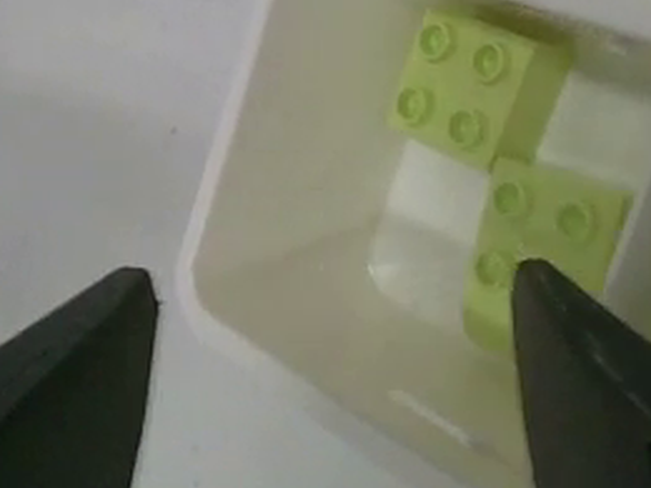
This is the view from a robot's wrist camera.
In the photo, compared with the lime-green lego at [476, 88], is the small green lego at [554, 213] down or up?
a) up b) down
b)
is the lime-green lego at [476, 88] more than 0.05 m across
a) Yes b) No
b)
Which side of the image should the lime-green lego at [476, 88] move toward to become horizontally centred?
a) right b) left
b)
